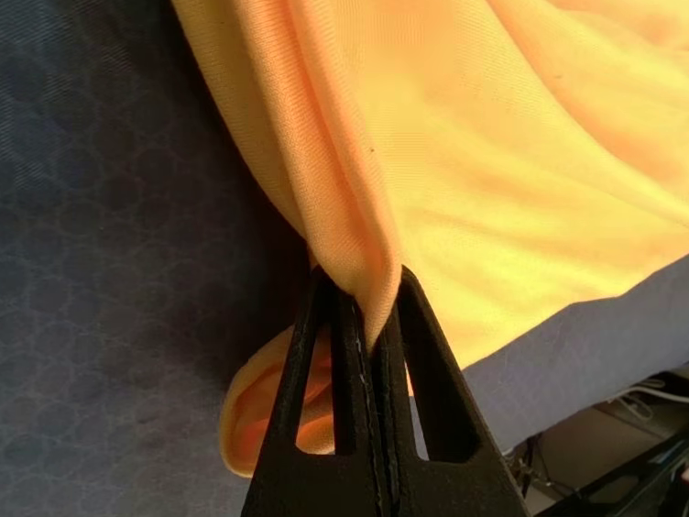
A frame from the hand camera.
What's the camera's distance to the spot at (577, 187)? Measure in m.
Around 0.190 m.
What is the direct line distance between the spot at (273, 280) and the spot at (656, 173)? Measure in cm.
Around 17.9 cm.
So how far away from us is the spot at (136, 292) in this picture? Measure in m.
Around 0.106 m.
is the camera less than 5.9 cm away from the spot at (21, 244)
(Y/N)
N.
